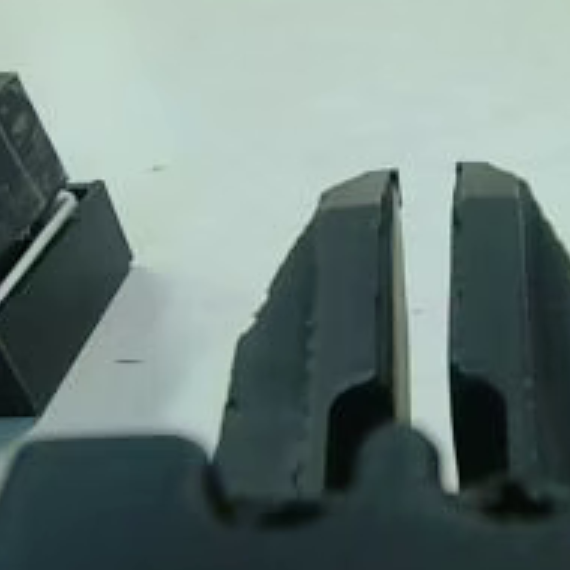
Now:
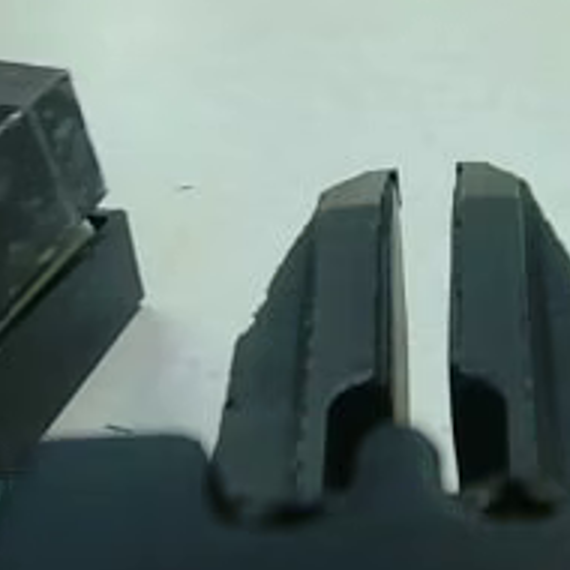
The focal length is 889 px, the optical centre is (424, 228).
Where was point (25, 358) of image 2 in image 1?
[34, 311]
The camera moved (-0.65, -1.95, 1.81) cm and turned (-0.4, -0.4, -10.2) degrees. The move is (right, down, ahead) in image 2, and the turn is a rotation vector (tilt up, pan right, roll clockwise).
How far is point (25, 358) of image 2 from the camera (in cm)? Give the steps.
In image 1: (34, 311)
Lens distortion: small
With the camera's turn undone = (34, 311) rotated by (0.4, 0.4, 10.2) degrees = (34, 235)
Shift in y = 235 − 358 = -123 px
Pixels from centre = 235 − 228 = 7 px
Depth = (focal length × move down − pixels from centre × move ahead) ÷ shift = (889 × (-1.95) − 7 × 1.81) ÷ (-123) = (-1733.55 − 12.67) ÷ (-123) = -1746.22 ÷ (-123) = 14.2 cm
